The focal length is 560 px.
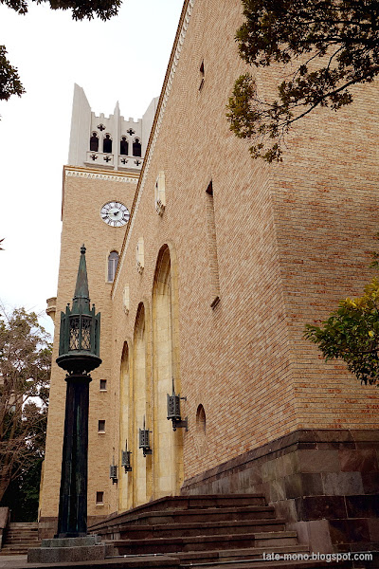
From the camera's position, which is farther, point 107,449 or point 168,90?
point 107,449

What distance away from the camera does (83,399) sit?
6398 mm

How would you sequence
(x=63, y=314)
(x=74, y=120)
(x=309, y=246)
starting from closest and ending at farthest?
(x=63, y=314)
(x=309, y=246)
(x=74, y=120)

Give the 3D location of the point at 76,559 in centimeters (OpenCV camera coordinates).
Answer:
(-107, 260, 530)

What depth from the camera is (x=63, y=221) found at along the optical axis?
31.4m

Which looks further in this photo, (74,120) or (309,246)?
(74,120)

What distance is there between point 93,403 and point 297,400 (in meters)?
21.6

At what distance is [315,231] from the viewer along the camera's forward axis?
339 inches

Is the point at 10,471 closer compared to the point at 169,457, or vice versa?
the point at 169,457

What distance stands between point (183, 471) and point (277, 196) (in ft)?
25.4

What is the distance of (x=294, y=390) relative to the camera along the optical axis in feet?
24.4

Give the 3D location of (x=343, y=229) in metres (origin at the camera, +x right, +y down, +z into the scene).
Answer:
(2.40, -0.86, 8.77)

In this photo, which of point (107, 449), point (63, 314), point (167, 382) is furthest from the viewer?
point (107, 449)

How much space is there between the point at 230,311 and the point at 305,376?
3032 mm

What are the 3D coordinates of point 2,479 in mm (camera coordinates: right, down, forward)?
(-10134, 10544, 30438)

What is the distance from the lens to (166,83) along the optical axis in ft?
57.6

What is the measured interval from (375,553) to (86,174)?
94.8 feet

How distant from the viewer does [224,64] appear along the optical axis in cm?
1166

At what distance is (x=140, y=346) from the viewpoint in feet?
70.7

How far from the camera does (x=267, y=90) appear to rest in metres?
9.62

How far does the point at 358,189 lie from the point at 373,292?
4.20 m

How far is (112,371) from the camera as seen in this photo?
2806cm

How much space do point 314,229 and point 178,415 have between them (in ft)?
22.1
